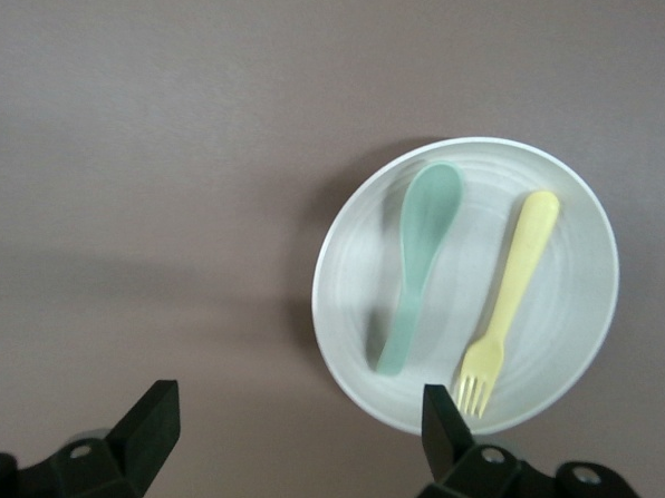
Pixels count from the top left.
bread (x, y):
no bread in view
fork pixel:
(x=510, y=302)
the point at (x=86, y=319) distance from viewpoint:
283mm
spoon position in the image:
(x=418, y=264)
